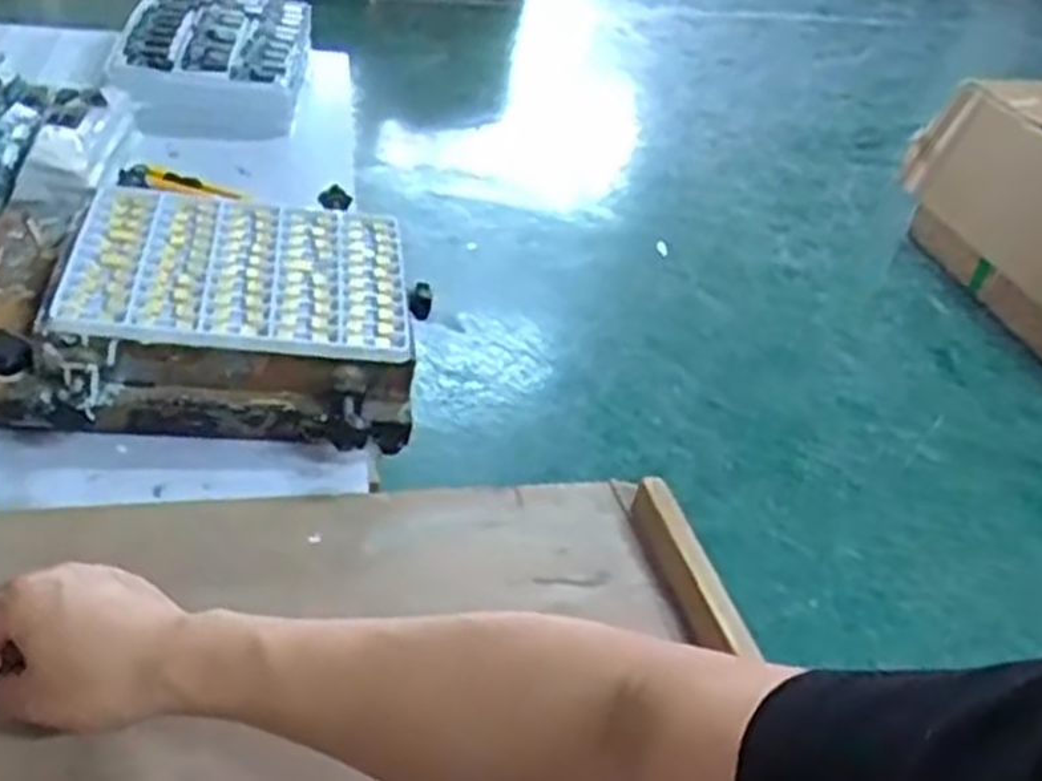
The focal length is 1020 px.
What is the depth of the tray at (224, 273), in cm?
86.0
